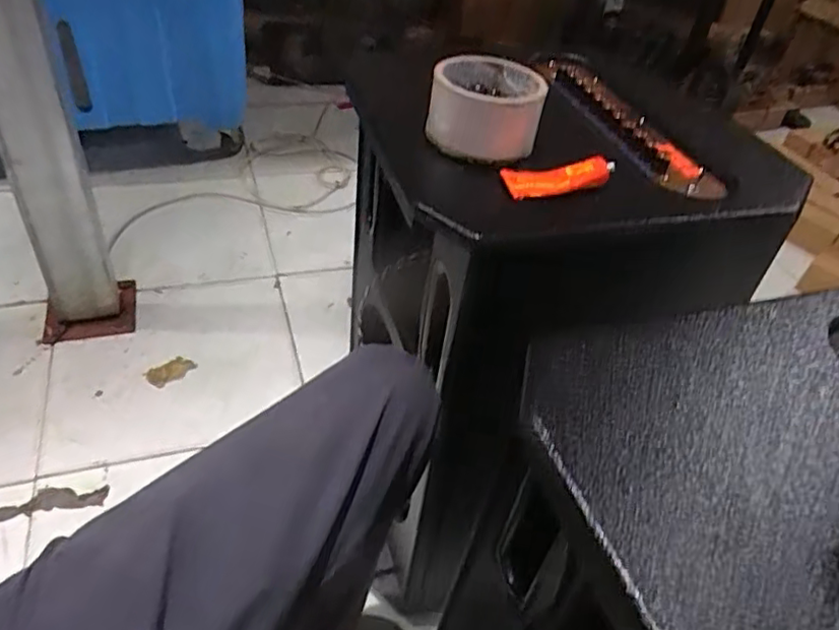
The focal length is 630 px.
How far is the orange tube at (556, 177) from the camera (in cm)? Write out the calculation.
Edges: (504, 184), (614, 170)
Actual size ≈ 8.6 cm
Size in pixels = √((614 − 504)² + (184 − 170)²) = 111 px
Depth = focal length × actual size / size in pixels = 630 × 8.6 / 111 = 48.8 cm
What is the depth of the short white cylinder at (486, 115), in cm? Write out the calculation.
Edges: (427, 109), (543, 108)
Actual size ≈ 9.5 cm
Size in pixels = √((543 − 427)² + (109 − 108)²) = 116 px
Depth = focal length × actual size / size in pixels = 630 × 9.5 / 116 = 51.6 cm
